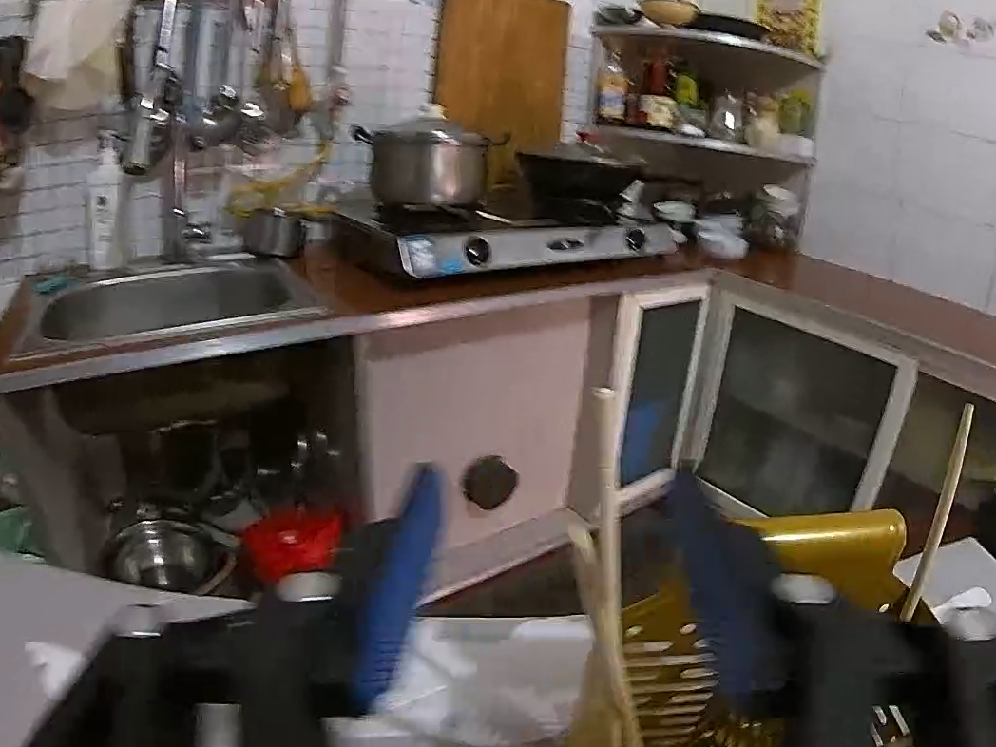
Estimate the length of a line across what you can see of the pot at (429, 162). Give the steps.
True size ≈ 22.3 cm
Edge pixels: (373, 155), (488, 155)
Size in pixels = 488 - 373 = 115 px
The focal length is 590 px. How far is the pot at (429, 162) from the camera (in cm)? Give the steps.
Distance from the camera = focal length * true size / size in pixels = 590 * 22.3 / 115 = 114.4 cm
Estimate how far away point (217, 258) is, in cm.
107.4
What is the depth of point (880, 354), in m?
1.110
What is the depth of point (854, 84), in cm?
154.8
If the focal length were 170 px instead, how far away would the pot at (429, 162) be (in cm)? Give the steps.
Distance from the camera = focal length * true size / size in pixels = 170 * 22.3 / 115 = 33.0 cm
